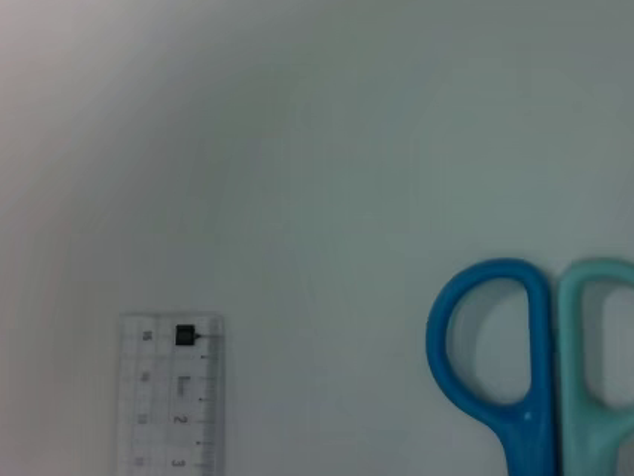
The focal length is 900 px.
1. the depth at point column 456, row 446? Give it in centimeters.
19.9 centimeters
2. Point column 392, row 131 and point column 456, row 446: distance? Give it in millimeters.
72 millimeters
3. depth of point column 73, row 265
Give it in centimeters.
23.7 centimeters
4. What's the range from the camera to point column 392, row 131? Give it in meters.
0.207 meters
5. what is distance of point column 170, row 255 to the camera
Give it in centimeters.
22.7 centimeters
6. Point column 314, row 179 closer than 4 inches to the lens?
no
